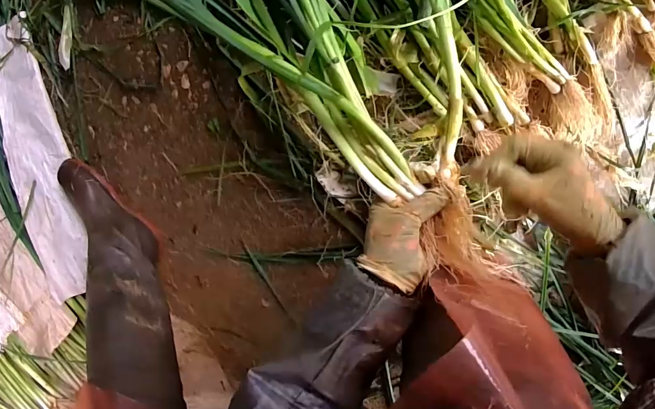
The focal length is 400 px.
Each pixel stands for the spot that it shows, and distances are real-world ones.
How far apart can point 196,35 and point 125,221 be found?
31.2cm

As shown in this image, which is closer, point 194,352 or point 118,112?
point 118,112

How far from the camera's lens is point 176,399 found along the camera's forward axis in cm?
44.5

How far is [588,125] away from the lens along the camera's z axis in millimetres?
430

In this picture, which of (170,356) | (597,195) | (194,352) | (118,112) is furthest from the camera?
(194,352)

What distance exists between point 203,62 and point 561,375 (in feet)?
1.828

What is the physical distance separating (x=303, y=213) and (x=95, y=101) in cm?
40.0

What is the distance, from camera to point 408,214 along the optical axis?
36.7 centimetres

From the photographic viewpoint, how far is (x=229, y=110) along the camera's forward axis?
546 mm

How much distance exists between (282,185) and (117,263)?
28.1 centimetres

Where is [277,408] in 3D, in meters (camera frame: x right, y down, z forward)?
(-0.051, 0.181, 0.322)

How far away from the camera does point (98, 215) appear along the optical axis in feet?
1.832

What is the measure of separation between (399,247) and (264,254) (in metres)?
0.319

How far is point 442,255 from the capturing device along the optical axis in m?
0.389

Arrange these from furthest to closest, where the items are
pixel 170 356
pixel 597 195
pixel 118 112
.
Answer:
pixel 118 112 > pixel 170 356 > pixel 597 195

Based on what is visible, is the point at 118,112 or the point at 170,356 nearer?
the point at 170,356

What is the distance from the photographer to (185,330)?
0.697 meters

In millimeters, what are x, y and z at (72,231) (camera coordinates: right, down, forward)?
(-474, 68, 629)

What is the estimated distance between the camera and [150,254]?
0.603m

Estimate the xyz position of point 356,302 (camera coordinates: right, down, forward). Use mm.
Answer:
(24, 88, 352)

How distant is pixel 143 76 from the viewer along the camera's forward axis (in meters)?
0.556

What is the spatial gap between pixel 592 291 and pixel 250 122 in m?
0.467
